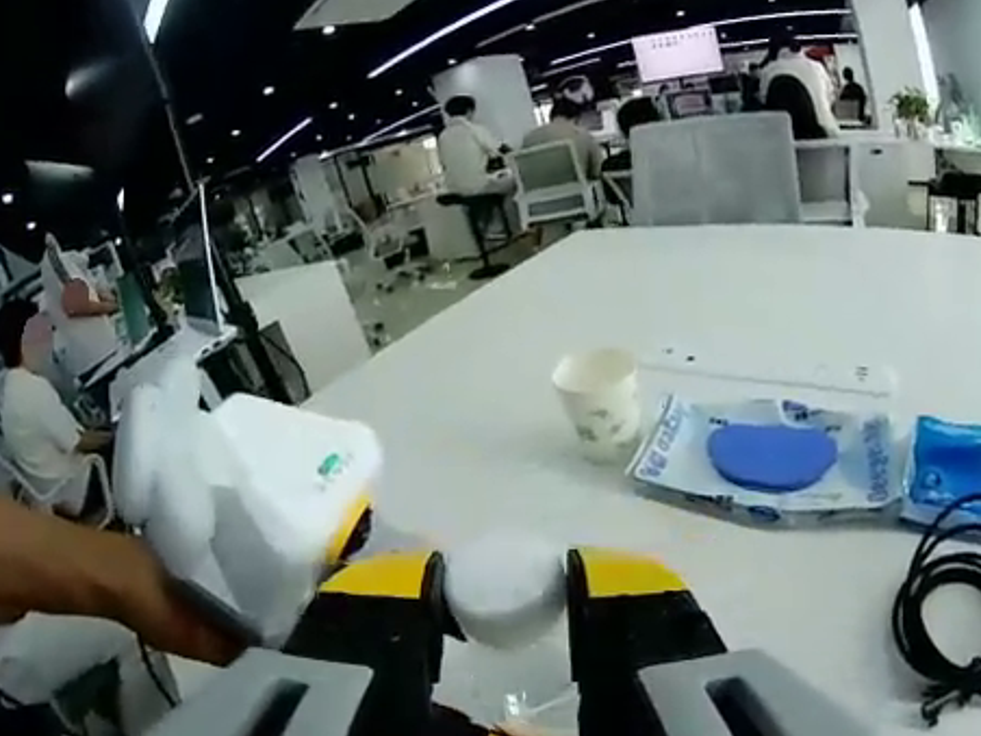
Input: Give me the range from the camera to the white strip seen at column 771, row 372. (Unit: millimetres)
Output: 435 millimetres
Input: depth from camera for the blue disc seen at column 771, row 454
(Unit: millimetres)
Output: 318 millimetres
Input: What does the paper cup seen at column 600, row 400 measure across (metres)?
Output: 0.067 metres
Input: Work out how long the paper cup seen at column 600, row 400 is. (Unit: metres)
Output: 0.099 metres
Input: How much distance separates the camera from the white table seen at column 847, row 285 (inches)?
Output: 21.4 inches
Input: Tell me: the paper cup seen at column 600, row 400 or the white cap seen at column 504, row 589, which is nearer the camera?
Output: The white cap
